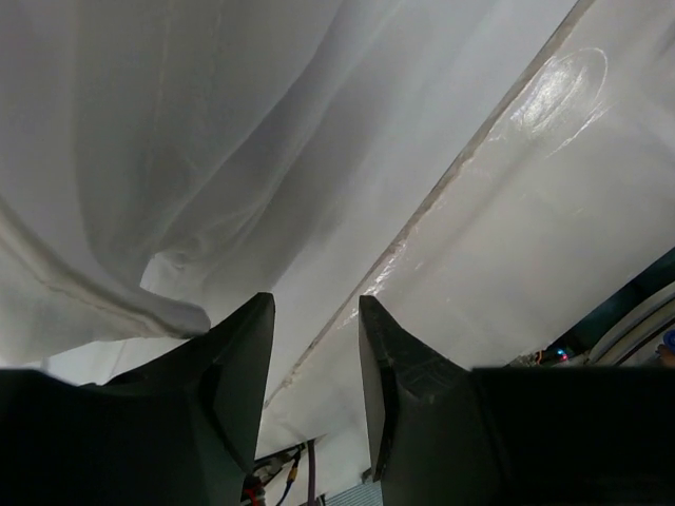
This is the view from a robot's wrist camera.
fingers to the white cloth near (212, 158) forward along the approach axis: 0.015 metres
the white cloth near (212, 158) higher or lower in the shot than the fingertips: higher
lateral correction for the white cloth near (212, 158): left
